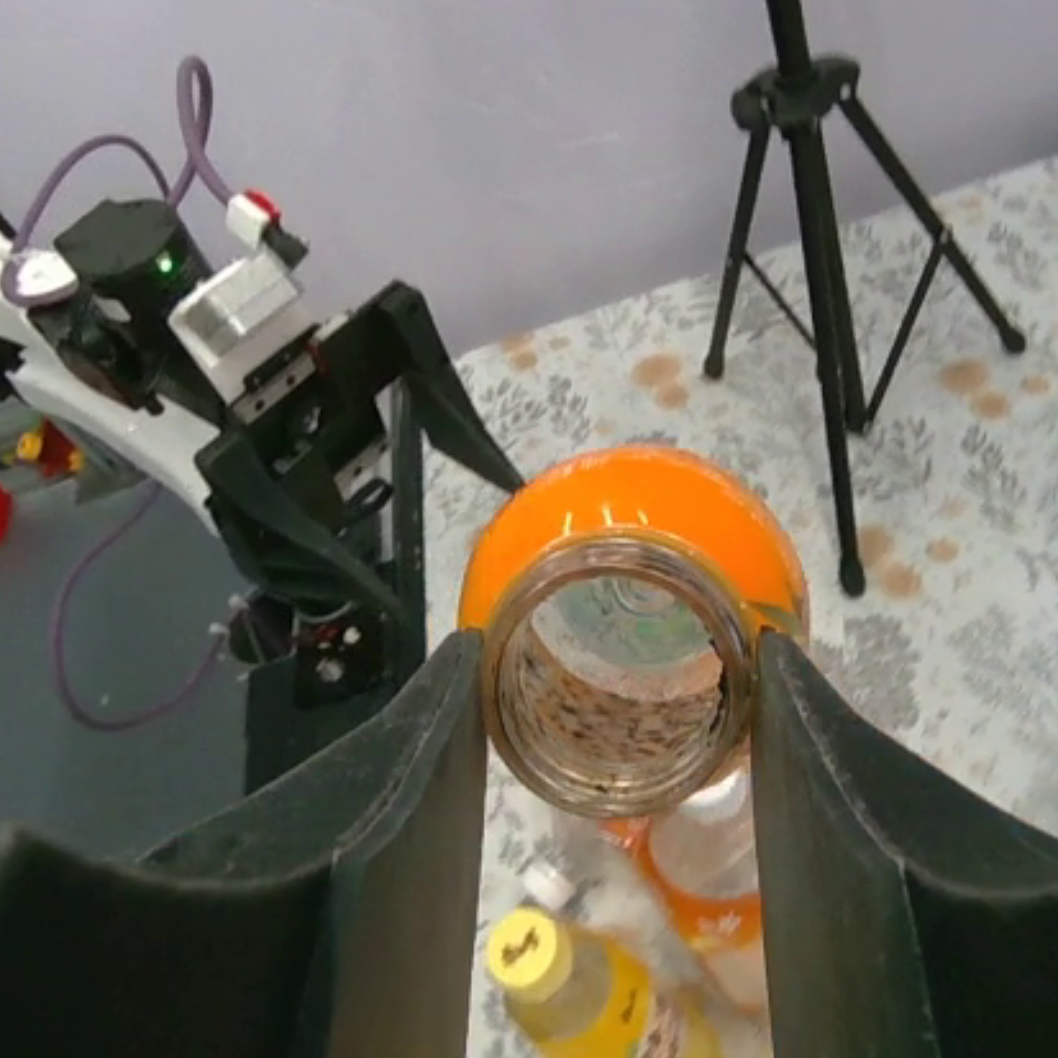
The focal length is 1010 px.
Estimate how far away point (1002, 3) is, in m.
0.894
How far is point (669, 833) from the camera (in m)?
0.451
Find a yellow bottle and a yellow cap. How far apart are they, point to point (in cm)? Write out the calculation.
Yellow bottle: pixel (634, 1049), depth ~ 42.0 cm
Yellow cap: pixel (531, 951), depth ~ 37.6 cm
Offset in the image plane ~ 7.1 cm
Depth offset = 42.0 - 37.6 = 4.4 cm
Total distance = sqrt(offset in the image plane**2 + depth offset**2) = sqrt(7.1**2 + 4.4**2) = 8.4 cm
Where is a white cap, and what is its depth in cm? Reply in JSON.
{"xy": [549, 887], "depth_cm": 57.6}
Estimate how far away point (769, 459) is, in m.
0.800
